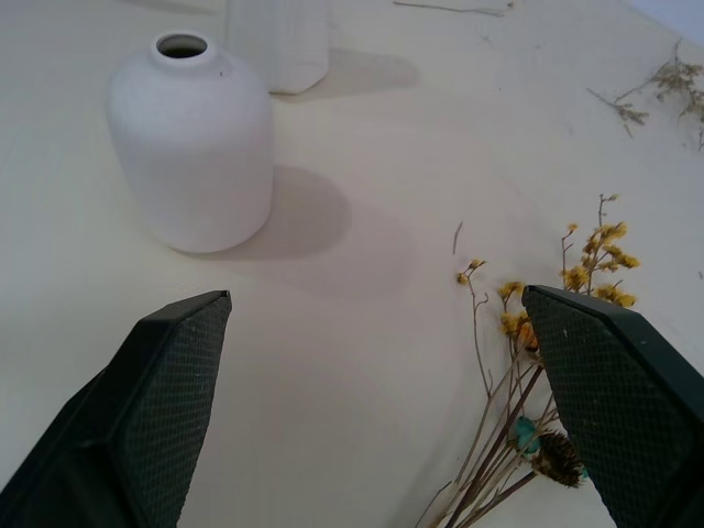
From where the picture was taken, the spot at (512, 40) is about 45.4 cm away.
The camera is separated from the spot at (217, 312) by 9.4 cm.
The z-distance from the camera to the spot at (362, 209) is 27.9 cm.
